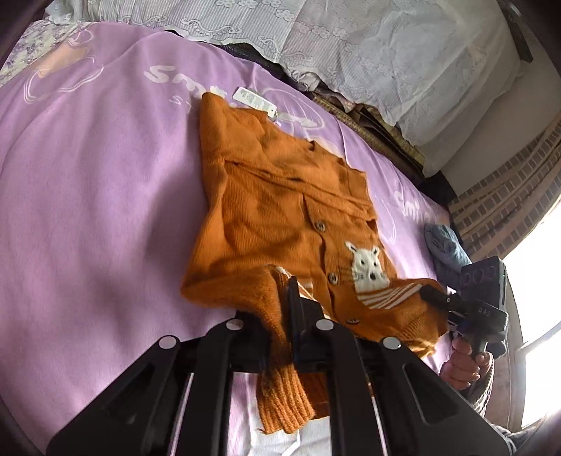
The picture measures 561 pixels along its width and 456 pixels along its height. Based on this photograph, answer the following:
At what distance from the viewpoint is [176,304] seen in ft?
0.44

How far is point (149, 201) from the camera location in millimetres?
148

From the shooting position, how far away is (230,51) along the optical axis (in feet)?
1.46

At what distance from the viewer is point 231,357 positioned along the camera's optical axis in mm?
67

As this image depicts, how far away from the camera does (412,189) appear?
1.903 ft

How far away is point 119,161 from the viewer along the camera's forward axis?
0.14 meters

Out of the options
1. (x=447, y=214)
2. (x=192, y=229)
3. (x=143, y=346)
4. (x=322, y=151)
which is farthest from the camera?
(x=447, y=214)

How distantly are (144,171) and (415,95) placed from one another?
2.571ft

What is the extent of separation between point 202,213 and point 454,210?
1.00 meters

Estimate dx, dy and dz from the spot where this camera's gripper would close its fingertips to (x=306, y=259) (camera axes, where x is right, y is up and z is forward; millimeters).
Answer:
(29, 6, 81)

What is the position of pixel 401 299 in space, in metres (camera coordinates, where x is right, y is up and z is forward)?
(0.134, -0.074, 0.199)

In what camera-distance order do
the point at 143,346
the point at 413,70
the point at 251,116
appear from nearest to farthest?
1. the point at 143,346
2. the point at 251,116
3. the point at 413,70

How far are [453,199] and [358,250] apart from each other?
88.3 cm

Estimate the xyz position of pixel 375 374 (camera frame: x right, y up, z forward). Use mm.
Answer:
(36, -53, 61)

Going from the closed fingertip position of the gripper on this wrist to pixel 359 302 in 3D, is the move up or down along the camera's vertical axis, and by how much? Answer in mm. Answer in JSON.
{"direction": "down", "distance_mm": 42}

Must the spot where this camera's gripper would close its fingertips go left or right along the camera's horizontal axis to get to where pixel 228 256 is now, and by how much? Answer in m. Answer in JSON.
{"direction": "left", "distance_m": 0.039}

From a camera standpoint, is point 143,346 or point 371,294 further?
point 371,294

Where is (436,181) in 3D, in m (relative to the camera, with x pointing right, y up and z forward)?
(0.811, 0.252, 0.869)

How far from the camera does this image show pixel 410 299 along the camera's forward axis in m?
0.20

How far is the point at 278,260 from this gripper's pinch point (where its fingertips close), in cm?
6.2

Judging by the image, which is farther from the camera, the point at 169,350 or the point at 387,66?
the point at 387,66

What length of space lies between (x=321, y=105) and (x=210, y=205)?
1.908 ft

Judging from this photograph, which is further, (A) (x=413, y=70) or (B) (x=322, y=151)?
(A) (x=413, y=70)

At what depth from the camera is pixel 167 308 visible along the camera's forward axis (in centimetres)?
12.7

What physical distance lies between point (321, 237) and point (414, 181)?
91.3cm

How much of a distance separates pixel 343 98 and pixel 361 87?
0.07m

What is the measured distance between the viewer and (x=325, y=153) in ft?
1.21
